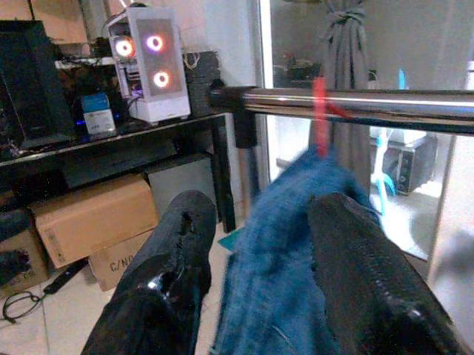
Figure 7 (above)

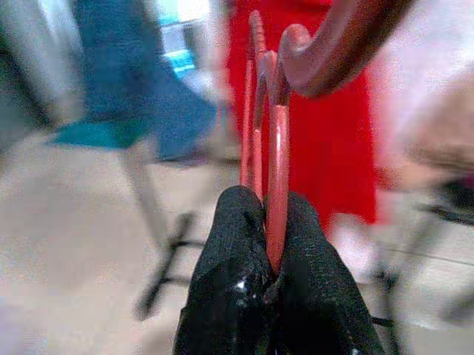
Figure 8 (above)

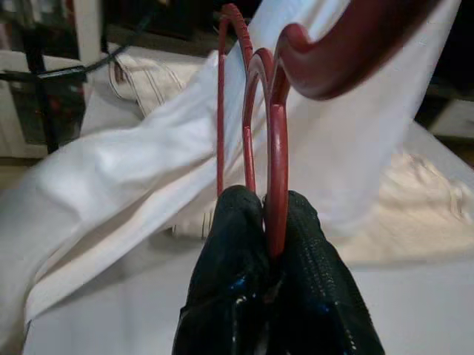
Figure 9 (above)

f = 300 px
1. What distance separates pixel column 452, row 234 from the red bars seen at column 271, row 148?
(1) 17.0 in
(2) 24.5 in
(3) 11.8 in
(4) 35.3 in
(1)
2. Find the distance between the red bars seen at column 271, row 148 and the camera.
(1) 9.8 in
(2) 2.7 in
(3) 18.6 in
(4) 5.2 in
(2)
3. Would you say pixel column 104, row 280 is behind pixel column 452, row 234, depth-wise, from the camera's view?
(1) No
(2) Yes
(1)
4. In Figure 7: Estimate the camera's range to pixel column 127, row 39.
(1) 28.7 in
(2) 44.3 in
(2)
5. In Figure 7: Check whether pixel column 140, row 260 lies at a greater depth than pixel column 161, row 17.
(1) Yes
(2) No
(2)
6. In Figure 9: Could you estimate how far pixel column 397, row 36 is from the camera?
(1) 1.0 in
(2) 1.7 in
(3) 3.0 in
(2)
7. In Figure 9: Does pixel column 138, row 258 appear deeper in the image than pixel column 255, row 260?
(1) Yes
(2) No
(1)
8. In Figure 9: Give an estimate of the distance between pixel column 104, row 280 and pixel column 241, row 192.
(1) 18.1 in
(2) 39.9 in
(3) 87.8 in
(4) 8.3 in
(4)
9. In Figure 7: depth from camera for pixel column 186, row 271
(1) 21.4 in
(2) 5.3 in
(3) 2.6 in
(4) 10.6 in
(3)
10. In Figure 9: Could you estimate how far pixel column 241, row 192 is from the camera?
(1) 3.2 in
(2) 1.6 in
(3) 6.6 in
(1)
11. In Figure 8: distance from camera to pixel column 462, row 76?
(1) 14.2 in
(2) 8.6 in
(1)
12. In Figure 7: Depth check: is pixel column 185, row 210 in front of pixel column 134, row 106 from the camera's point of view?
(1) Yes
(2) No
(1)
